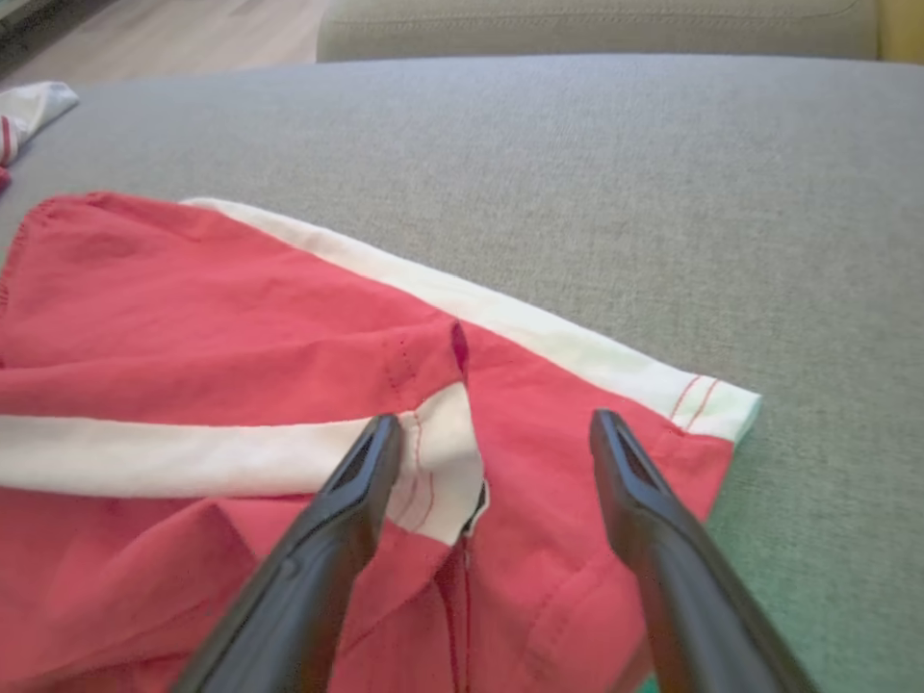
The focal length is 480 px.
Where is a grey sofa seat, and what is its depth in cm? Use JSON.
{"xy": [372, 27], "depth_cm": 47.8}
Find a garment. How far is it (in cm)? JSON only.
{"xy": [112, 436], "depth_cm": 13.4}
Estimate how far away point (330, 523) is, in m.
0.080
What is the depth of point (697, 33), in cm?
39.8
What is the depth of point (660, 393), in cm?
13.6
